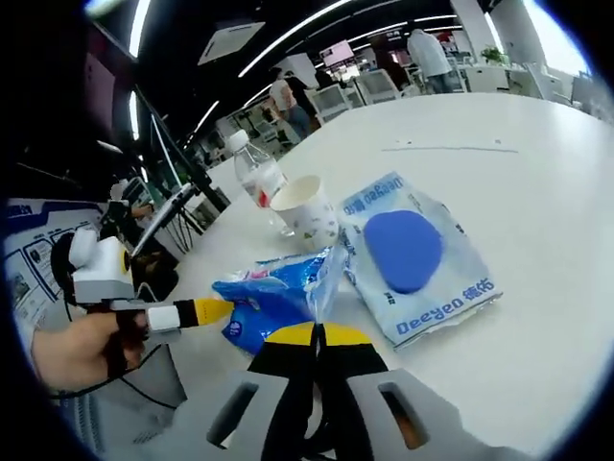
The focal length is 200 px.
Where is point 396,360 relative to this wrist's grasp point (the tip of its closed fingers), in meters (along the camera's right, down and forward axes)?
(0.053, 0.045, 0.002)

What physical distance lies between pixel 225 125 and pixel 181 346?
210.07 inches

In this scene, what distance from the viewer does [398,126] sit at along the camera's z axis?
47.4cm

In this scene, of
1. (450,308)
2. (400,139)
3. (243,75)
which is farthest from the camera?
(243,75)

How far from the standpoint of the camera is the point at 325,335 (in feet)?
0.310

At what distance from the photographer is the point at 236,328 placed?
0.171m

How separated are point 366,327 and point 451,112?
24.04 inches

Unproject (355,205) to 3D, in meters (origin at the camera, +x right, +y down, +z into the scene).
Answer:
(0.053, -0.041, 0.273)

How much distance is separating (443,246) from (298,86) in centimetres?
353.6

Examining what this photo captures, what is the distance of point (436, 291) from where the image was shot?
149 mm

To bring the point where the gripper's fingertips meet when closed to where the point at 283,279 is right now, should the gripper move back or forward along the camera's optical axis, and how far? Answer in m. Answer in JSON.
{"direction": "forward", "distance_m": 0.034}

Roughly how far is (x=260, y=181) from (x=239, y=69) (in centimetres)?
525.7

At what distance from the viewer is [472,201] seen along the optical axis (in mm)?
196

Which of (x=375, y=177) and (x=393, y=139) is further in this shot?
(x=393, y=139)

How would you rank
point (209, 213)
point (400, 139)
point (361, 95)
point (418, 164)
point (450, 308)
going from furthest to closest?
point (361, 95) → point (209, 213) → point (400, 139) → point (418, 164) → point (450, 308)

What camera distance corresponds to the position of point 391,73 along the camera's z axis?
5.752 ft

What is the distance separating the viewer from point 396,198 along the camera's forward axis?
0.246 meters

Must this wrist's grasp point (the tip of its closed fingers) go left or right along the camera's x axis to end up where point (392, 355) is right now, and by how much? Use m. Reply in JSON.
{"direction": "right", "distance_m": 0.050}

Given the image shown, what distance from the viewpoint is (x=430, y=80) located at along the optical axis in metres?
1.592

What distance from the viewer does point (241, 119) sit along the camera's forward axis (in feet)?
14.095

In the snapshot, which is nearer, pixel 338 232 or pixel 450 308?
pixel 450 308

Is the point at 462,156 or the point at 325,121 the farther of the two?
the point at 325,121

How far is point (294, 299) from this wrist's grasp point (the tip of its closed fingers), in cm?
3.4

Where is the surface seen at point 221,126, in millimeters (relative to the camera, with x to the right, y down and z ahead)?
(-2388, -2717, 4168)

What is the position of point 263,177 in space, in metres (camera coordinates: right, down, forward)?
(-0.071, -0.077, 0.259)

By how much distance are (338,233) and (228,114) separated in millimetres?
5380

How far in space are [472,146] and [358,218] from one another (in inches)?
10.66
